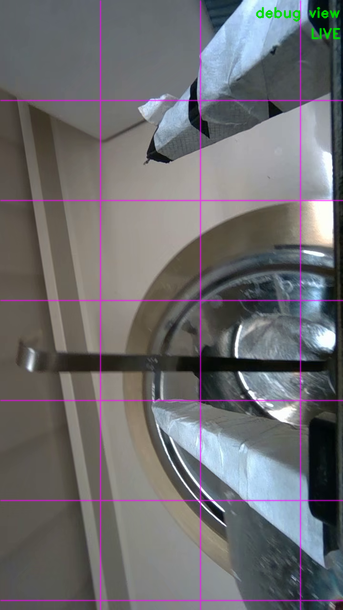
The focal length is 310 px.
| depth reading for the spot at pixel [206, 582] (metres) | 0.27 |
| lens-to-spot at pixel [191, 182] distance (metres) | 0.26 |
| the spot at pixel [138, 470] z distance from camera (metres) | 0.30 |
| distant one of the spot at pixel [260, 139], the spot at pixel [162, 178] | spot at pixel [162, 178] |
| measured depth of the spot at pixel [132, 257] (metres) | 0.29 |
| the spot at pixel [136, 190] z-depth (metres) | 0.28 |
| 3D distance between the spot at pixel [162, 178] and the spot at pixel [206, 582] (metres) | 0.36 |
